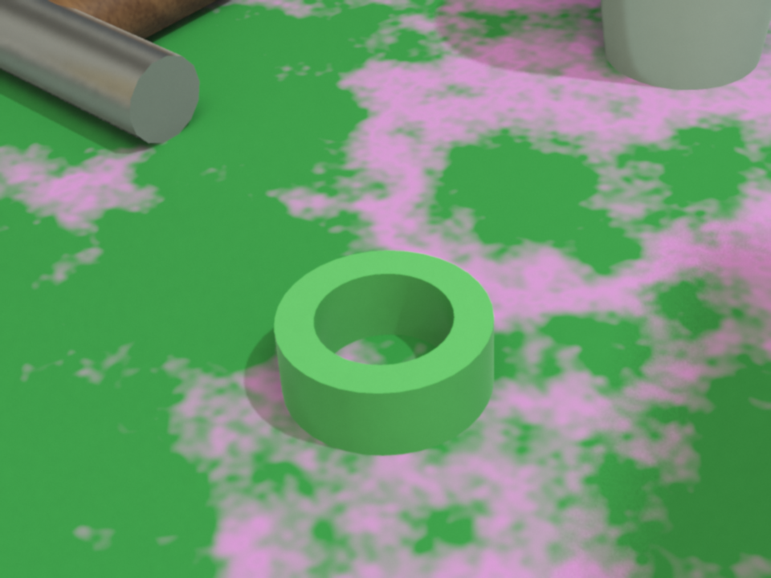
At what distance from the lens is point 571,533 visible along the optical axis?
293mm

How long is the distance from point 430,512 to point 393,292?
2.35 inches

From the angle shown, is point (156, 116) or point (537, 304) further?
point (156, 116)

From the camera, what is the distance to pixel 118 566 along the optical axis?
29.2cm

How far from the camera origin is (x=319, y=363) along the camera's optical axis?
0.31 meters

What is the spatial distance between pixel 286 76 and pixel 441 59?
49mm

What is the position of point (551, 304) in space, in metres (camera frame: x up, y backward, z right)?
(-0.004, -0.350, 0.041)

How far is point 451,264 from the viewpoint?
33.4 centimetres

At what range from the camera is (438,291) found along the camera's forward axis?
32.8 cm

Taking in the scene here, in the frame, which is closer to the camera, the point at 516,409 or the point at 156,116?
the point at 516,409

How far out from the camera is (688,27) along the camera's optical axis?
40.9 centimetres

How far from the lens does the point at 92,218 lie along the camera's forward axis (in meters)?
0.39

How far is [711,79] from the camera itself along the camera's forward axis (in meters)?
0.42

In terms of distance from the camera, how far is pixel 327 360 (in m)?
0.31

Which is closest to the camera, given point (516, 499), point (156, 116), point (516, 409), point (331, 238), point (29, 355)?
point (516, 499)

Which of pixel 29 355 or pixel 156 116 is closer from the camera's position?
pixel 29 355

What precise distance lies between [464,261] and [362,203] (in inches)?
1.51

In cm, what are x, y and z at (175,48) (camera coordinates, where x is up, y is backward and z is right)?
(7.8, -45.9, -6.8)

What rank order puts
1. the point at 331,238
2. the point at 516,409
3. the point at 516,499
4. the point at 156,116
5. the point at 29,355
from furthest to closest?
the point at 156,116, the point at 331,238, the point at 29,355, the point at 516,409, the point at 516,499

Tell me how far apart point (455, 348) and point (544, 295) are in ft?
0.17

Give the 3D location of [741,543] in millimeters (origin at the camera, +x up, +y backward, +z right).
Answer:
(-52, -288, 73)

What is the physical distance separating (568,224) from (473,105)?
0.214 feet

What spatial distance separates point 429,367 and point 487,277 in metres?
0.06
